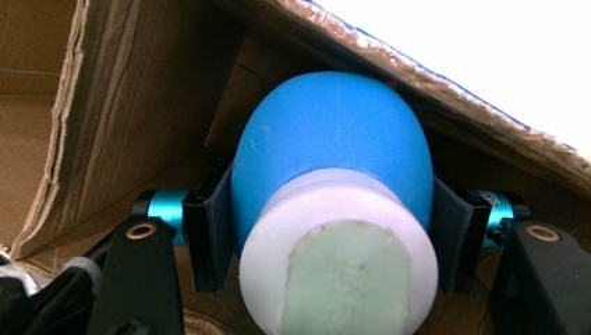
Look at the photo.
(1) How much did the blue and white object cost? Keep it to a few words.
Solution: can't tell from the photo
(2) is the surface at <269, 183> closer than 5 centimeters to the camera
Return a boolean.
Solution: False
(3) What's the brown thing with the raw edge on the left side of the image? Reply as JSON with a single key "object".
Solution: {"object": "cardboard box"}
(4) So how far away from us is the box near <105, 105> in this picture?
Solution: 9.3 centimeters
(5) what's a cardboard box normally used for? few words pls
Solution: storing or shipping things
